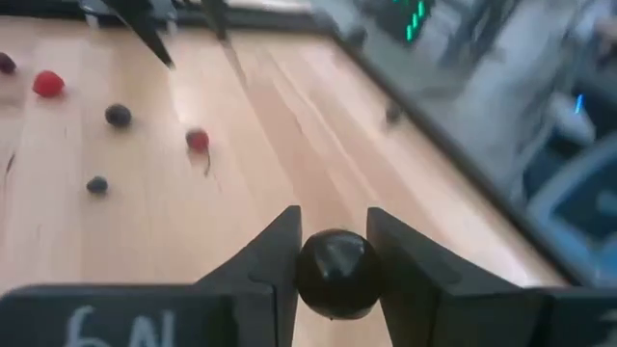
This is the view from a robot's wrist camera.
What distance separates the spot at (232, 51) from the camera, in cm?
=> 50.8 centimetres.
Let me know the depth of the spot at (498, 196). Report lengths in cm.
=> 39.1 centimetres.
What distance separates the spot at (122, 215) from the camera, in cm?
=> 26.5 centimetres.
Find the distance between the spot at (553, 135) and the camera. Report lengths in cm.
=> 108.5 centimetres.
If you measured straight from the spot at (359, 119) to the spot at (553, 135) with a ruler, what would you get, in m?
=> 1.004 metres.
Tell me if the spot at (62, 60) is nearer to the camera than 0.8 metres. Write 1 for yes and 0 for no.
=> 1
